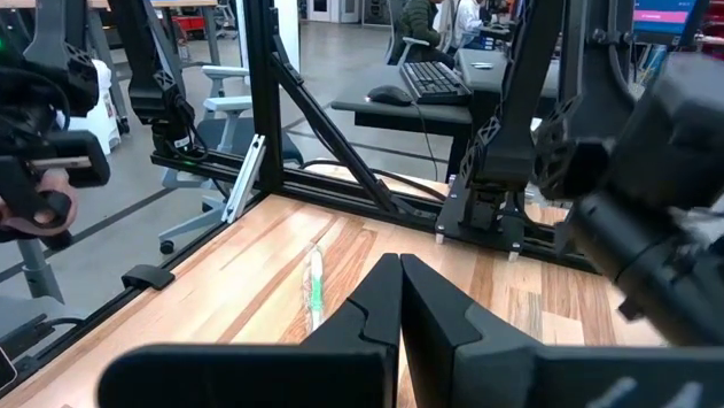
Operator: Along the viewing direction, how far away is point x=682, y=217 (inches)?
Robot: 8.4 in
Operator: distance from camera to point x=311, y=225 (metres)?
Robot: 0.580 m
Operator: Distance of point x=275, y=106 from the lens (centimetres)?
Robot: 58.8 cm
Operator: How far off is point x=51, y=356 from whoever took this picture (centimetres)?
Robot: 35.8 cm
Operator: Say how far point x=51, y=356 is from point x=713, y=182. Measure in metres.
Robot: 0.533 m
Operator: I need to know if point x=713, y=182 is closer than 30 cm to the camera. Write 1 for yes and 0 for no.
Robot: 1
